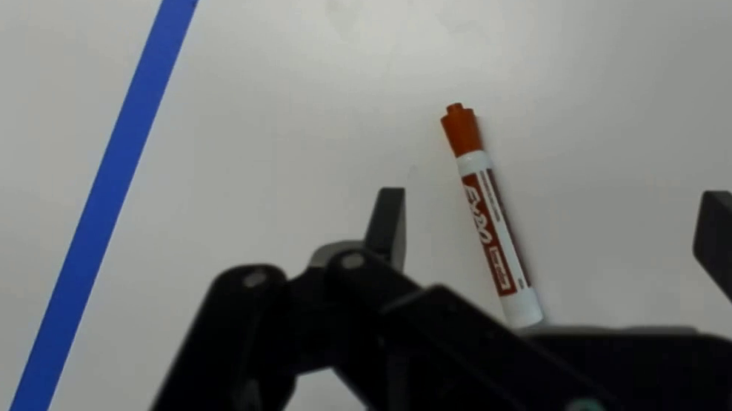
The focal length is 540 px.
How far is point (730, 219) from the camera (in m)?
0.141
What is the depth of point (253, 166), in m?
0.315
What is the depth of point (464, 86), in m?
0.300
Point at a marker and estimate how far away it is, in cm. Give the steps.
Location: (510, 276)
Edges: (453, 105), (527, 325)
Size in the image = sqrt((527 - 453)^2 + (325 - 105)^2) = 232 px
Real size: about 12.0 cm
Distance = focal length * real size / size in the image = 540 * 12.0 / 232 = 27.9 cm
